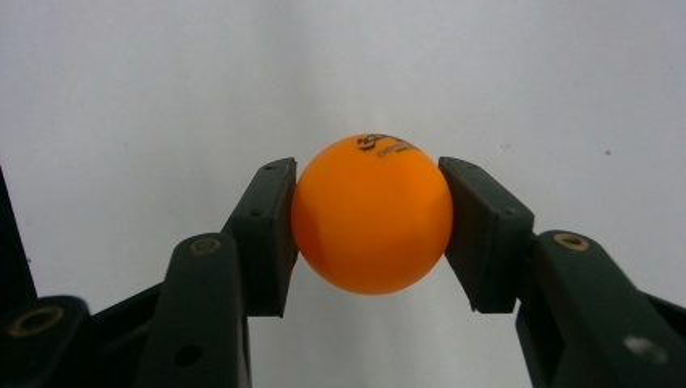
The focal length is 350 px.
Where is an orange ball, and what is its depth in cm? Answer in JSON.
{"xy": [372, 202], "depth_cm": 8.5}
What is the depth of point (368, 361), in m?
0.175
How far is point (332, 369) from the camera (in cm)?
17.6
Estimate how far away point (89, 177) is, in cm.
17.9
